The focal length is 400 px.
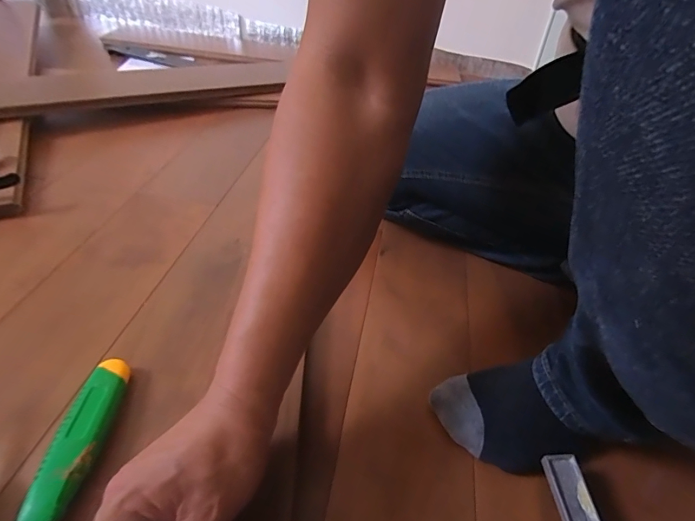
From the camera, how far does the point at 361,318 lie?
1.524 feet

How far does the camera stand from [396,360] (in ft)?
1.393

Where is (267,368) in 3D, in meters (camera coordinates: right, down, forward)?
(-0.052, 0.072, 0.270)

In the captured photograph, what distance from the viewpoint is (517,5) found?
110.5 centimetres

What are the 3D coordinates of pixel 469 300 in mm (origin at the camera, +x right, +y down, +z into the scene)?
(157, 51, 495)

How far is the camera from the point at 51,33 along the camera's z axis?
1.299 meters

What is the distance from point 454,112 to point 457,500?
40.2 cm

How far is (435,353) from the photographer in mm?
433

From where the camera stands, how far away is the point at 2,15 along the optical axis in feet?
4.001

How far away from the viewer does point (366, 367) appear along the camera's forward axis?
0.415 m

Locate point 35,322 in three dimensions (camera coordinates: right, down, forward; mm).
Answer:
(-326, 67, 459)

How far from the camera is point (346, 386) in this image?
0.397m

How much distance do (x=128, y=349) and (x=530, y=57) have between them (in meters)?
1.224

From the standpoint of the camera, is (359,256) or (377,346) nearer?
(359,256)

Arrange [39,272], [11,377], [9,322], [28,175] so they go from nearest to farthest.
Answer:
1. [11,377]
2. [9,322]
3. [39,272]
4. [28,175]

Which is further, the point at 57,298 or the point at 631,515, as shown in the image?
the point at 57,298

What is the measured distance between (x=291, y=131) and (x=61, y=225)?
456mm

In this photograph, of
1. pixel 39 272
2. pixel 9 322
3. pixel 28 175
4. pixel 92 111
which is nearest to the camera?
pixel 9 322

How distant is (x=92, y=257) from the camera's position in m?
0.536

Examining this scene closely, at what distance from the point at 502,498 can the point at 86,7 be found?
1.661m

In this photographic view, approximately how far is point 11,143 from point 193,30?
81.3cm

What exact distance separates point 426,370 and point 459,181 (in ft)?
0.707

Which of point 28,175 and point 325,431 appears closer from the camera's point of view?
point 325,431
